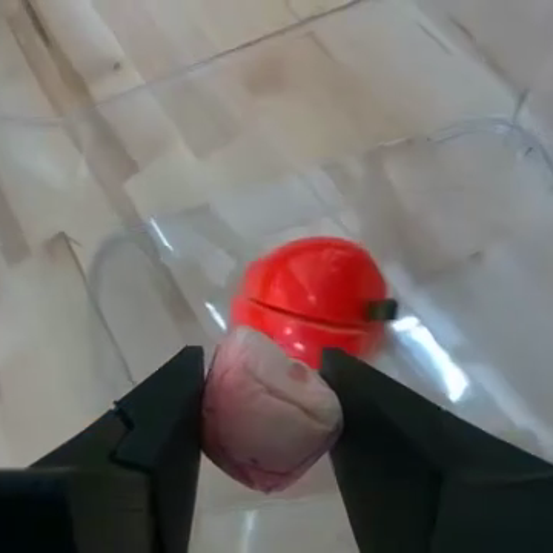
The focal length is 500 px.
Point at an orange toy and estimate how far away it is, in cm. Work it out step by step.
Location: (312, 300)
Edges: (253, 264), (383, 330)
Size in pixels = sqrt((383 - 253)^2 + (330 - 264)^2) = 146 px
True size: about 5.5 cm
Depth = focal length * true size / size in pixels = 500 * 5.5 / 146 = 18.8 cm
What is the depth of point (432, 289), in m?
0.214
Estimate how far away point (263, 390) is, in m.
0.085
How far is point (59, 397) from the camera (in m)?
0.264
